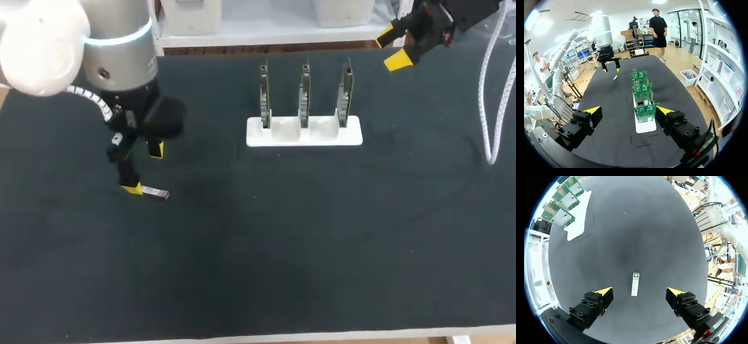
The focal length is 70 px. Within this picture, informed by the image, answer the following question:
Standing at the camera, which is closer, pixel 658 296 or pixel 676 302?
pixel 676 302

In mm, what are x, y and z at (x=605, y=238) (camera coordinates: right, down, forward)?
(-80, -56, 158)

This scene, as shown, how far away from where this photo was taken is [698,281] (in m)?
0.167

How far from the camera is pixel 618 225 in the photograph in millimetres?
159

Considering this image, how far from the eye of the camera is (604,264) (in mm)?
157

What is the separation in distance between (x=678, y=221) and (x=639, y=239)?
12.9 centimetres

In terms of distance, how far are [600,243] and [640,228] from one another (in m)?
0.103

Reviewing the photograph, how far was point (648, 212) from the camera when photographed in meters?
0.163

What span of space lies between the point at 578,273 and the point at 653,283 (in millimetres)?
205

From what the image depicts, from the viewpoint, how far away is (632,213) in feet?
0.527

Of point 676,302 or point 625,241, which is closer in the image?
point 676,302

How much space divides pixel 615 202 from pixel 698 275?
33.4cm

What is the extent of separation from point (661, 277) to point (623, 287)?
0.090 m

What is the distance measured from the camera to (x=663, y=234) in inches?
6.44

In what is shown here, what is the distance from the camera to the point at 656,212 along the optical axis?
0.164 metres

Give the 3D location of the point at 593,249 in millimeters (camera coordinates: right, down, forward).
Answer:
(-116, -30, 156)

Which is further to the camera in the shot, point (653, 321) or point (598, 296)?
point (653, 321)

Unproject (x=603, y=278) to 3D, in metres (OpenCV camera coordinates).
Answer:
(-0.085, 0.039, 0.157)

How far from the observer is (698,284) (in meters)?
0.167

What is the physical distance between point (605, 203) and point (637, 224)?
0.133m

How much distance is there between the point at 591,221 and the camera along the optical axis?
15.5 centimetres
